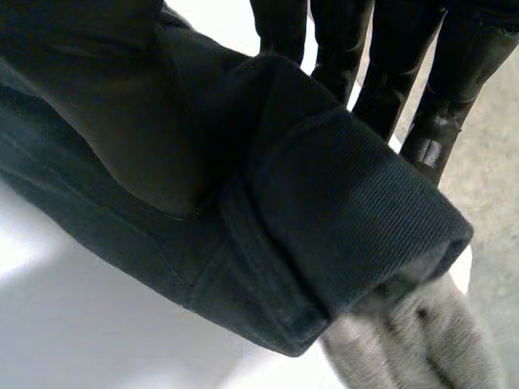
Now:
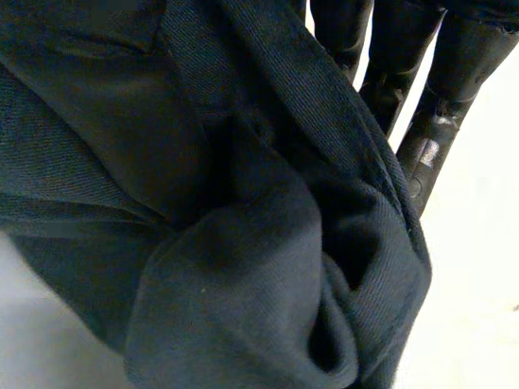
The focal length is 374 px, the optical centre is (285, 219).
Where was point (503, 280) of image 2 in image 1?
out of view
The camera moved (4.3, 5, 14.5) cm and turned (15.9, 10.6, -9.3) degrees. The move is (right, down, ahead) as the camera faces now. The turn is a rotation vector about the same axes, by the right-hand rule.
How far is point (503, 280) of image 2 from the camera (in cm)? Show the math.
In image 1: out of view, so can't triangulate
Estimated depth: about 49.3 cm
